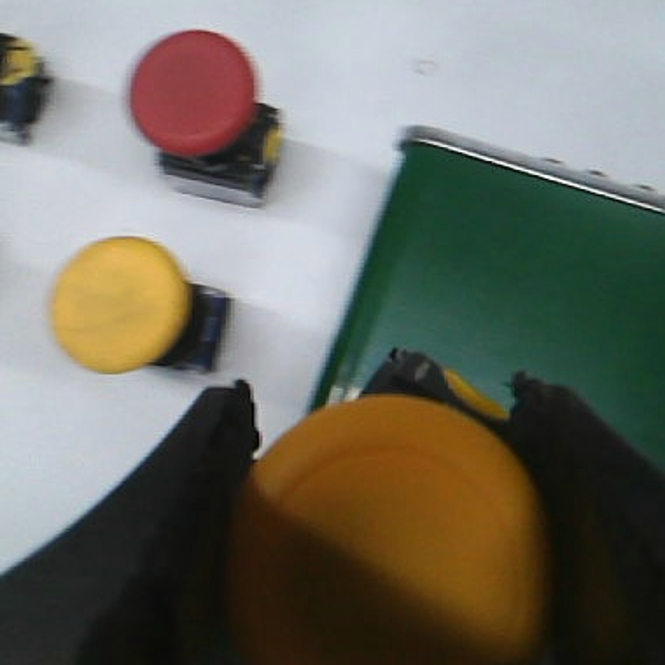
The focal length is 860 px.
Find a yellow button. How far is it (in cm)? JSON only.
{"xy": [123, 294], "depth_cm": 23.6}
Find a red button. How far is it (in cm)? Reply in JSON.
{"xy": [193, 90], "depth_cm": 24.9}
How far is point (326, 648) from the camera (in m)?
0.09
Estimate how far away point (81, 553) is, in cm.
7.2
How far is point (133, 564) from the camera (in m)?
0.07
